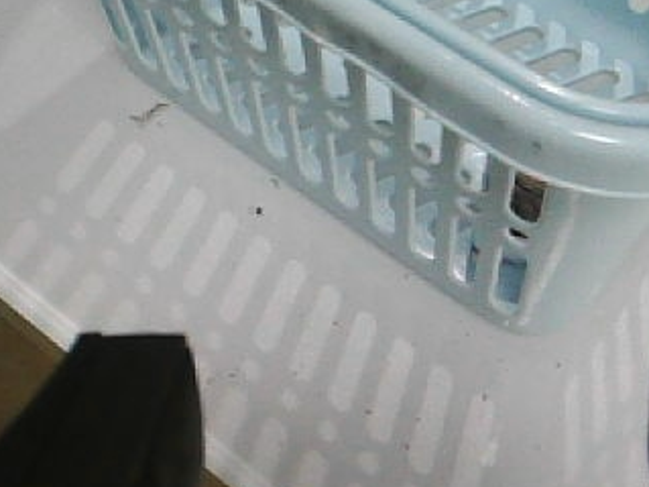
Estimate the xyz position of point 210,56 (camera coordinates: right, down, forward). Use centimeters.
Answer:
(-4.4, -7.2, 38.7)

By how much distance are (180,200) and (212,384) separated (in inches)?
3.38

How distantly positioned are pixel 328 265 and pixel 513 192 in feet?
0.409

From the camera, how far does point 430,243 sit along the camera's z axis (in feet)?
1.287

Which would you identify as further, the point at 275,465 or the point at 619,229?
the point at 275,465

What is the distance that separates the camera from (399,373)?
0.403 metres

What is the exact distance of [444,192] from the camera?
337 mm

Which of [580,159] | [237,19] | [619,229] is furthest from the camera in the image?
[237,19]

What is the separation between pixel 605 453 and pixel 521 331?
0.180ft

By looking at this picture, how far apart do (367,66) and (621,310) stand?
0.201 metres

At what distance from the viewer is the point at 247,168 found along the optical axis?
1.481 ft

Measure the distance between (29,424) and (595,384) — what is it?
13.03 inches

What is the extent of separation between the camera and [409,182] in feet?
1.146

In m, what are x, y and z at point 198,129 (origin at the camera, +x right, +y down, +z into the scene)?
(-0.058, -0.052, 0.463)

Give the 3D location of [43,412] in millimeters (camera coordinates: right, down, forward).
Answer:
(-27, 16, 101)

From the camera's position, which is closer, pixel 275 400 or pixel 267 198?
pixel 275 400

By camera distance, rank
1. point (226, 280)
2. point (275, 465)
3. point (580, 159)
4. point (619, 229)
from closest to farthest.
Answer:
point (580, 159) < point (619, 229) < point (275, 465) < point (226, 280)

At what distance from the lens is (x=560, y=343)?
1.337 ft

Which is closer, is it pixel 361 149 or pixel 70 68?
pixel 361 149

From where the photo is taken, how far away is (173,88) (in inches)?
17.61

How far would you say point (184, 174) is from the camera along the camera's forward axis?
17.78 inches

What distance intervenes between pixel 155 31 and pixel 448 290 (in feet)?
0.528

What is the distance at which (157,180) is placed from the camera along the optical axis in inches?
17.72
